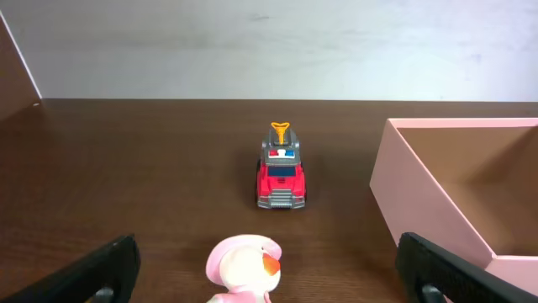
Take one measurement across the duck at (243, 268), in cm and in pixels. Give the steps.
Physical span ≈ 6.8 cm
Opposite edges: (206, 268), (280, 268)
Span in pixels = 280 - 206 = 74 px
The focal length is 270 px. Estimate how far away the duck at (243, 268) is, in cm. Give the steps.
Distance = focal length × physical span / span in pixels = 270 × 6.8 / 74 = 24.8 cm
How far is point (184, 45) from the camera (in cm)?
57.1
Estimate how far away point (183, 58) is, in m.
0.59
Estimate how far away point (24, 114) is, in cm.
57.5
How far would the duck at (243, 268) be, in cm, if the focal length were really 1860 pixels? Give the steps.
Distance = focal length × physical span / span in pixels = 1860 × 6.8 / 74 = 170.9 cm
